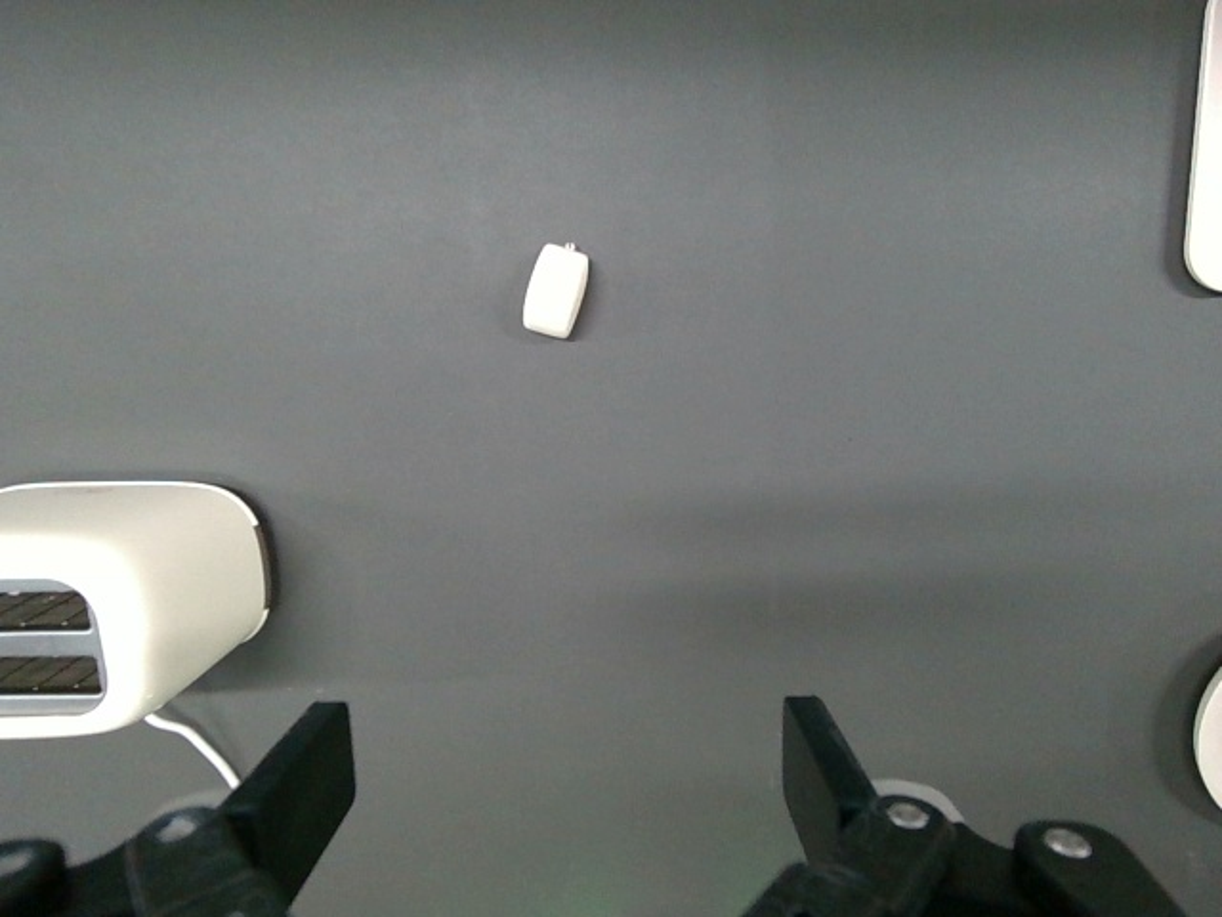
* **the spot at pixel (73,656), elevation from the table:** 14 cm.
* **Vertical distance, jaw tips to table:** 41 cm.
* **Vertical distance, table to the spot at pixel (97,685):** 15 cm.
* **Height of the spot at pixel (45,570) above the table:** 17 cm.
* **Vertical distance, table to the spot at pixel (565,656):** 0 cm.
